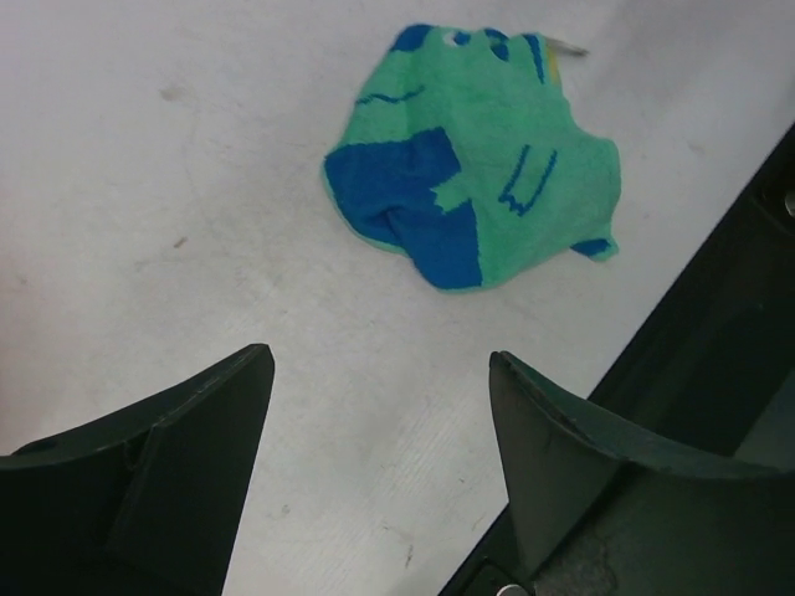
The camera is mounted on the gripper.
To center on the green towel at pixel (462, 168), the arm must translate right.
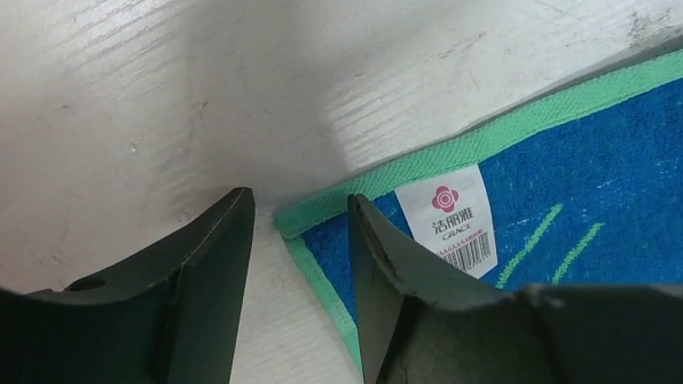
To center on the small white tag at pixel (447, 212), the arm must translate right.
